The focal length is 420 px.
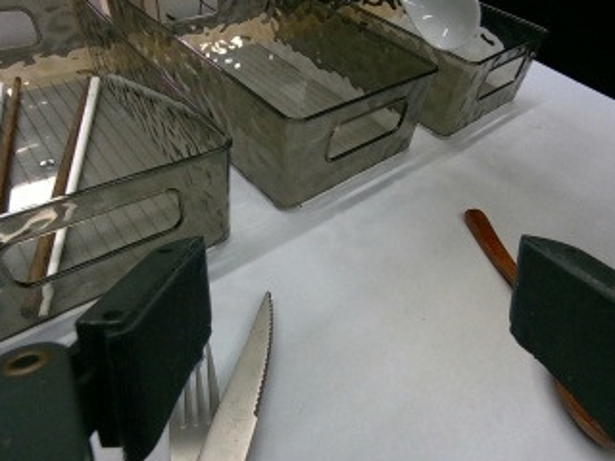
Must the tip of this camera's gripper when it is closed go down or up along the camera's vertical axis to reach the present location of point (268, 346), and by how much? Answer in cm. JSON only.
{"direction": "down", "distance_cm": 5.4}

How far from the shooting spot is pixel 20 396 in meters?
0.056

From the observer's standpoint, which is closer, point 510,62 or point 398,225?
point 398,225

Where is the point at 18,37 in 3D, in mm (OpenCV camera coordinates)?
(-239, -160, 356)

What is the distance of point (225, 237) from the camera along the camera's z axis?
0.902 ft

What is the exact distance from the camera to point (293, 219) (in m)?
0.298

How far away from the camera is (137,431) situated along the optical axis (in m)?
0.070

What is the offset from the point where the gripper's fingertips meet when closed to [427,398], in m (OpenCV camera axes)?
(0.049, 0.082, 0.107)

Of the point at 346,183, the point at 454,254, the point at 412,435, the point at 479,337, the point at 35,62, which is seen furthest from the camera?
the point at 35,62

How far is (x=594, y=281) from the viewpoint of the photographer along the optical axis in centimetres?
7.2

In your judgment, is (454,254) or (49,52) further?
(49,52)

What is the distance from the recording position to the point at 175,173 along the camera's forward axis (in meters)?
0.213

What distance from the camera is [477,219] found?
30.9cm

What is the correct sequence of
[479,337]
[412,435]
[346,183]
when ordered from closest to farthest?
[412,435] → [479,337] → [346,183]

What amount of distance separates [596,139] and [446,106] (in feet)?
0.629

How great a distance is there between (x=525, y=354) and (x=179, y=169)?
0.736 feet

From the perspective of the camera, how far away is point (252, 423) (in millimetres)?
195

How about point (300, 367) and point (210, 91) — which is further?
point (210, 91)

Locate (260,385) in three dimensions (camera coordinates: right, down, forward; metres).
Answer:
(-0.023, 0.077, 0.209)

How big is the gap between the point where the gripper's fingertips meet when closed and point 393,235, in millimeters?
192

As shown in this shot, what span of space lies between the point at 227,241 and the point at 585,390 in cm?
23.1

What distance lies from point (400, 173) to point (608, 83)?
53.3 centimetres

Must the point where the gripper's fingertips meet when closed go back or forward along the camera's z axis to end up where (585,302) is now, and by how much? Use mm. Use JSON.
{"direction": "back", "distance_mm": 40}

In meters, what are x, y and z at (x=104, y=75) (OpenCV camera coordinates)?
(-0.178, -0.136, 0.375)

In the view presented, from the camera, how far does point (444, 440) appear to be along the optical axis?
0.206 meters

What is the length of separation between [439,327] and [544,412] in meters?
0.071

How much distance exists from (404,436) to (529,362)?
0.308 feet
